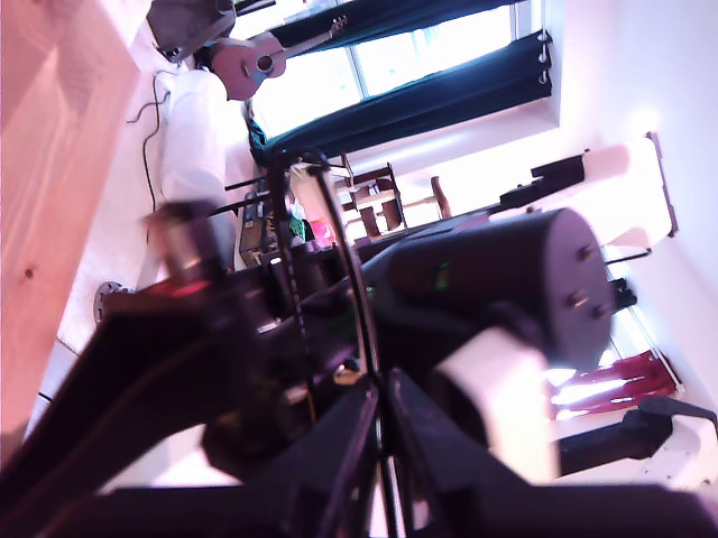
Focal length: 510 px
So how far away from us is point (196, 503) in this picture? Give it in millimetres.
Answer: about 56 millimetres
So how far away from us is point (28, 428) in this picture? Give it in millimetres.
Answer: about 274 millimetres
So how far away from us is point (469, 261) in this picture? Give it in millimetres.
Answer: about 193 millimetres
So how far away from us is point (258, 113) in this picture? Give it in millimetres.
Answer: about 3918 millimetres
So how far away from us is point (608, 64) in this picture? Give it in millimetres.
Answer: about 3003 millimetres
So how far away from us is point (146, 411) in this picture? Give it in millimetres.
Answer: about 131 millimetres
